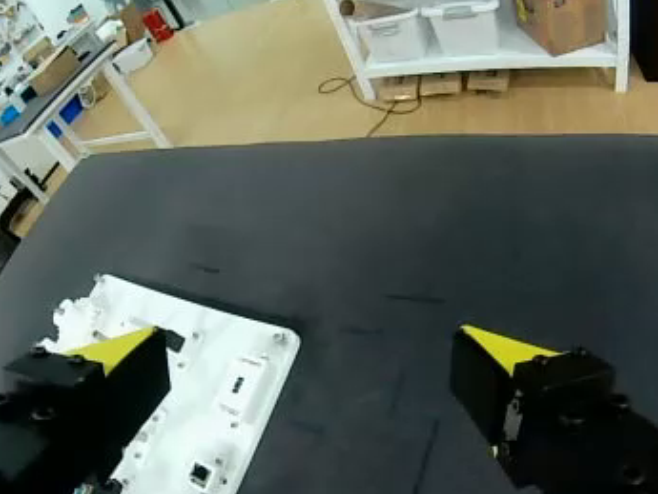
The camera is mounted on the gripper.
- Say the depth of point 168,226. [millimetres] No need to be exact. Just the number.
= 472
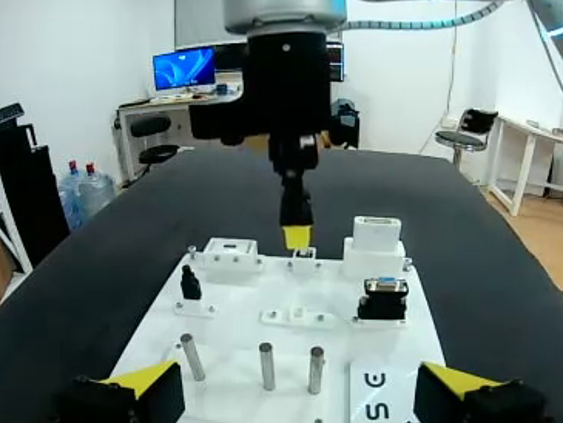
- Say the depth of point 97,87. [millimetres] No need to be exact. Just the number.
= 2205
